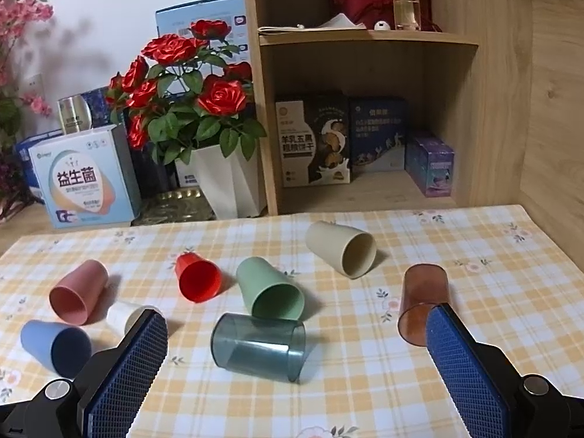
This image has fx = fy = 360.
> Pushing the brown translucent cup seen at <424, 281> over toward the red cup seen at <72, 299>: right or left, camera view?
left
> Counting pixel columns from the left edge, does the red cup seen at <72, 299> sit in a higher-numbered column than the green cup seen at <262, 275>?
no
> If someone said the green cup seen at <262, 275> is to the right of the brown translucent cup seen at <424, 281> in this photo, would they be right?
no
